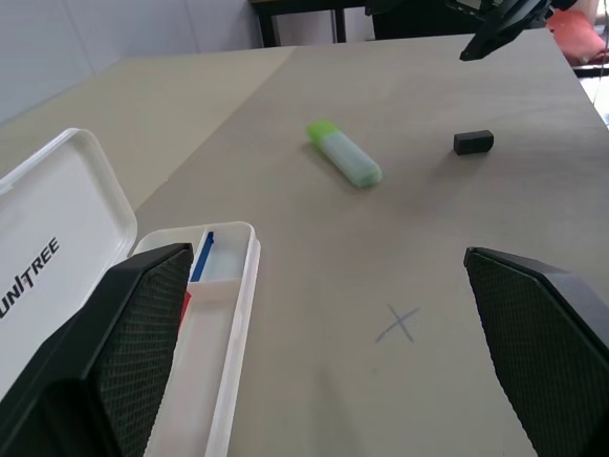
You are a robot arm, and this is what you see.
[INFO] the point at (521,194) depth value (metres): 0.316
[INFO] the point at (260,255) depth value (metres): 0.295
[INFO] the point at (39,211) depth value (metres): 0.219
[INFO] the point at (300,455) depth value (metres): 0.177
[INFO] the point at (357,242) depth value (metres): 0.295
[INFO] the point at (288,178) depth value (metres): 0.381
